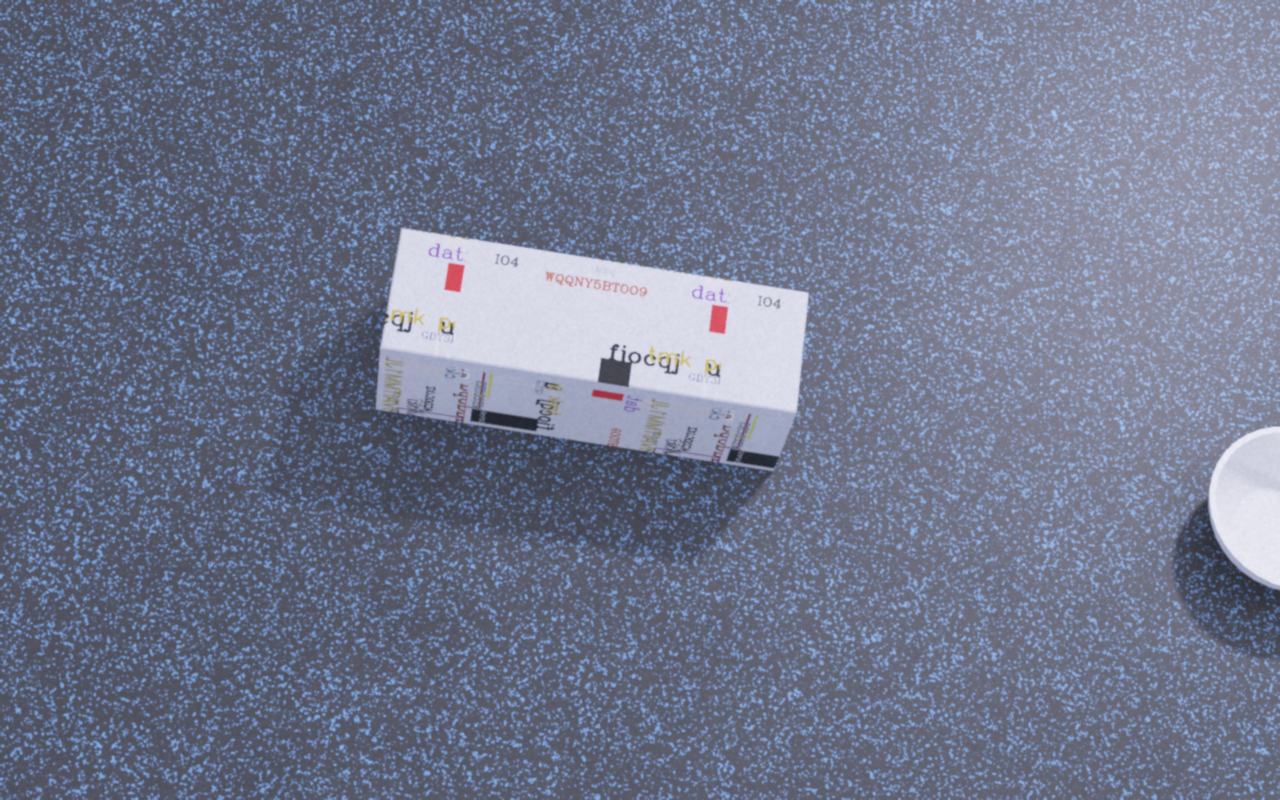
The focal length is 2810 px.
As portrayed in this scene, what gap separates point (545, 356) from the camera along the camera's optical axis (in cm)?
133.4

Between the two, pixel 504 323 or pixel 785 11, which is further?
pixel 785 11

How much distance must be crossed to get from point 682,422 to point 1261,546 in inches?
11.89

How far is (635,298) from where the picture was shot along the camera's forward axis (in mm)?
1353

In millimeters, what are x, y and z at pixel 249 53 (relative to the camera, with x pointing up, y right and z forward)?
(181, -204, 1467)

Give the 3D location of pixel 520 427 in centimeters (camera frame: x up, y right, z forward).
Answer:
(-1.4, -5.9, 138.9)

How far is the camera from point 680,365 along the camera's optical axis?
1.340m

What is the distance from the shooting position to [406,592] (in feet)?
4.434

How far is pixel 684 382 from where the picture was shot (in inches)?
52.63

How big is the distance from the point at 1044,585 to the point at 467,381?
11.96 inches

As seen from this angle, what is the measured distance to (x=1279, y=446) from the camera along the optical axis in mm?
1416

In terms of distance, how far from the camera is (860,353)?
4.707ft

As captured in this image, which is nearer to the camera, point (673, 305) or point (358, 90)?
point (673, 305)

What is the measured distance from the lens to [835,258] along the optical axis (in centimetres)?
145.6

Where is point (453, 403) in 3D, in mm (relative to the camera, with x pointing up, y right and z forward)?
(-2, -91, 1373)

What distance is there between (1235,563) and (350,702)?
438 millimetres

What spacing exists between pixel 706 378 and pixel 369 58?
278mm

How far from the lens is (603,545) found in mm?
1374

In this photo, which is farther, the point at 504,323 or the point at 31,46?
the point at 31,46

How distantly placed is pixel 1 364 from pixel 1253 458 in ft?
2.052

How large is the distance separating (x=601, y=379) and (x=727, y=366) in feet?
0.201
